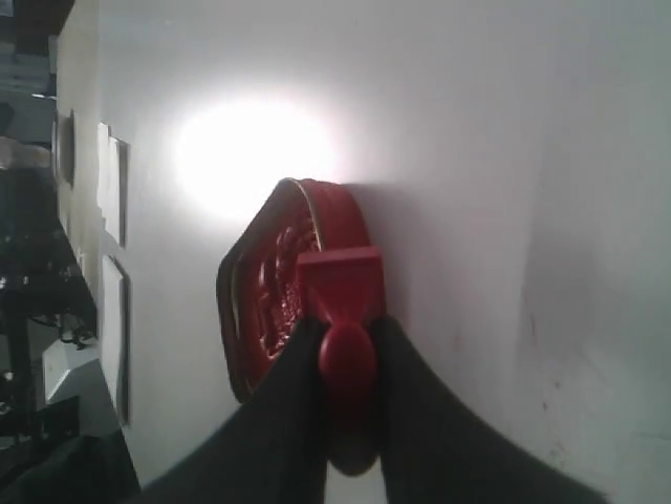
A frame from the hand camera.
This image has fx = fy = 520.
Answer this for the image: the point at (538, 87) closer to the camera than the point at (169, 107)? yes
Answer this for the image: the point at (558, 176) closer to the camera than the point at (432, 238)? yes
Answer this for the image: the point at (493, 424) closer to the camera than the point at (476, 441)? no
Work out how far the point at (563, 303) is from the camera's viewpoint. Round it. roughly 13 centimetres
distance from the point at (538, 87) to the point at (476, 441)? Round it. roughly 10 centimetres
